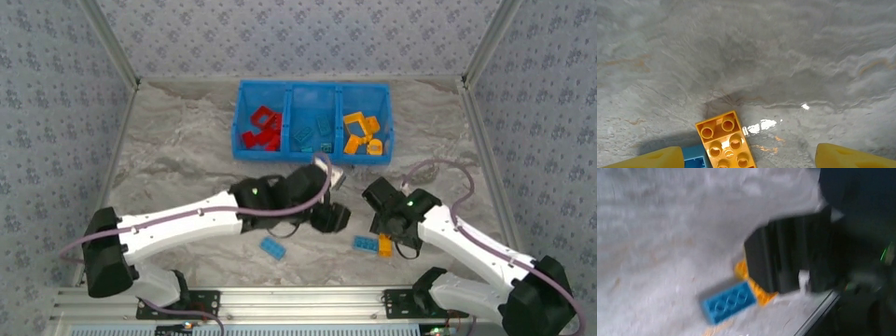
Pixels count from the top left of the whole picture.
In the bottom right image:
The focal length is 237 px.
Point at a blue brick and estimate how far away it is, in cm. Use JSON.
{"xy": [728, 301], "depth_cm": 28.4}
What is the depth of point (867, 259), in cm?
15.0
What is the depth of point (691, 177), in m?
0.319
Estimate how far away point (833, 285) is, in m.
0.178
